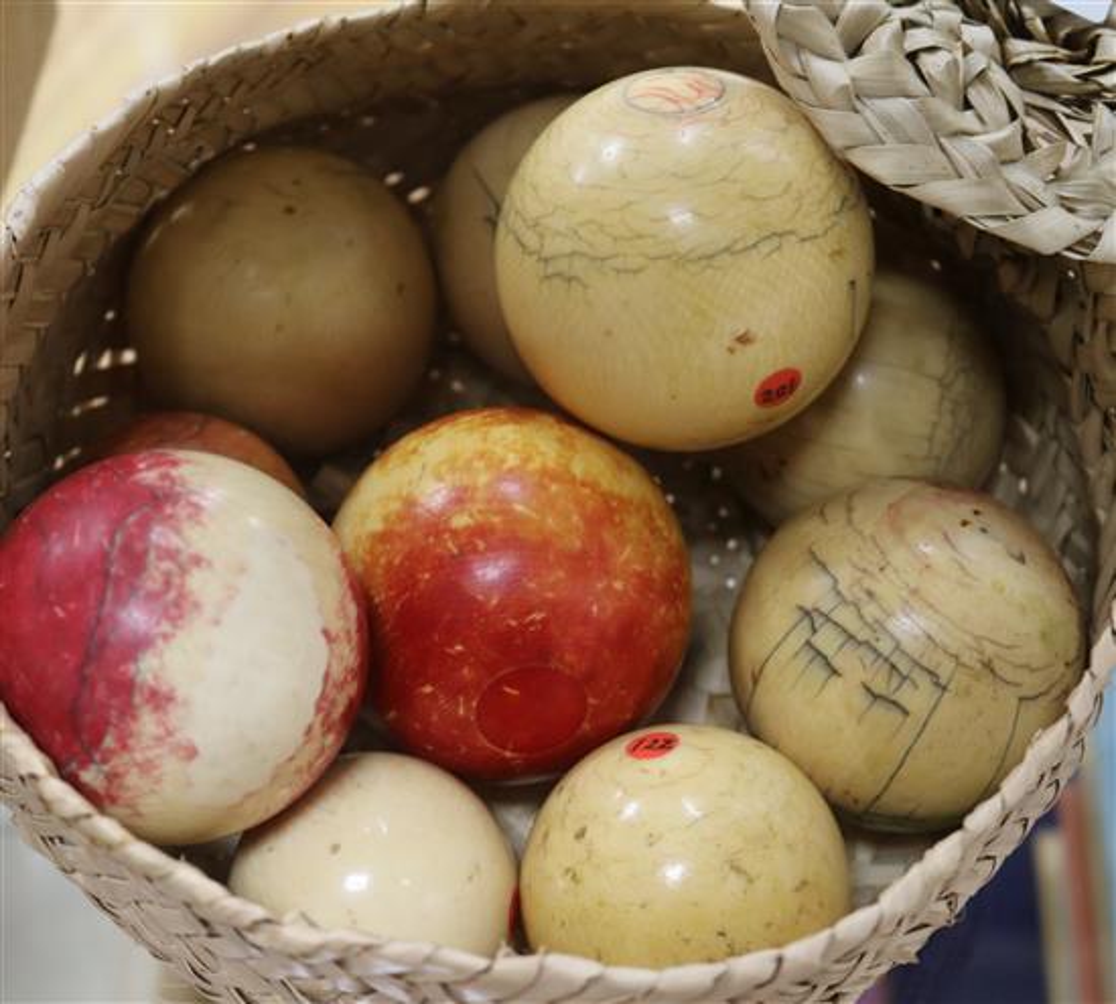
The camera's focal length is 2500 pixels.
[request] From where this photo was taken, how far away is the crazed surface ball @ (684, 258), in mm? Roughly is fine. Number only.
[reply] 340
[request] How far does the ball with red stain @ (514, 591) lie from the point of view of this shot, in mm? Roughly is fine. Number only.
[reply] 345
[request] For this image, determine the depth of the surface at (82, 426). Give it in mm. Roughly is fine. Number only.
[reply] 390
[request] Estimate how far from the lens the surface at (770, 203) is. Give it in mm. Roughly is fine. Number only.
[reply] 341
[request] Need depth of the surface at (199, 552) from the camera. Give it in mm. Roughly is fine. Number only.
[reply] 322
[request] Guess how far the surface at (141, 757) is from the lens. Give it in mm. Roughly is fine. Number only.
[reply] 316
